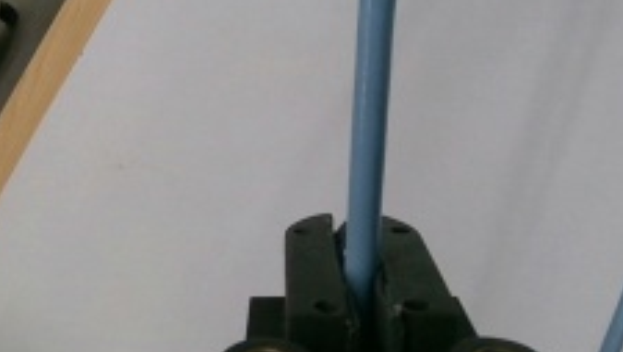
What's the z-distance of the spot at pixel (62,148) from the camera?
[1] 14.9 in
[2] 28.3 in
1
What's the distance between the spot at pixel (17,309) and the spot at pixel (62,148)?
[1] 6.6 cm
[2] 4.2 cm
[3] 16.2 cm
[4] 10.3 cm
4
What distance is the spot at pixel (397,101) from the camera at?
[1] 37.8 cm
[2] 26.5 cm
2
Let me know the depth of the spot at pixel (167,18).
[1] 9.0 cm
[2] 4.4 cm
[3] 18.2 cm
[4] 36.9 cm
4
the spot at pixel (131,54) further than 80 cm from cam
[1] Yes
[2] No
2
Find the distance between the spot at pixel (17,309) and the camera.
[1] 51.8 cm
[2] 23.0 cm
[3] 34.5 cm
3
